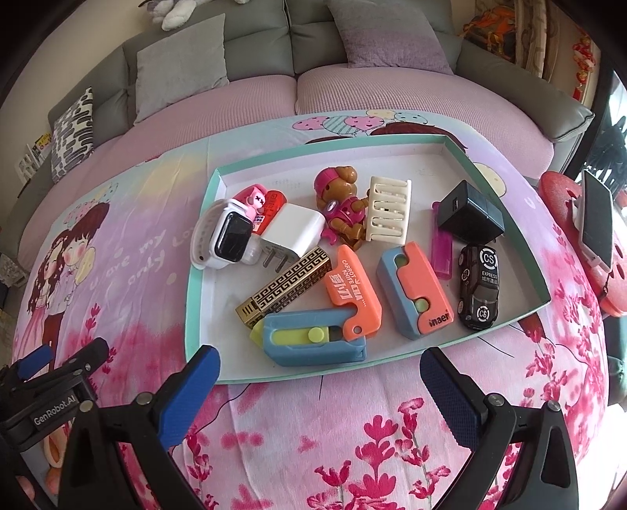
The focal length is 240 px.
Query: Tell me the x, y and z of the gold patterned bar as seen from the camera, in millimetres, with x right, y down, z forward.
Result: -7, -4, 176
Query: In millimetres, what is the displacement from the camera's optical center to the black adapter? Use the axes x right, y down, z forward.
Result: 118, -49, 161
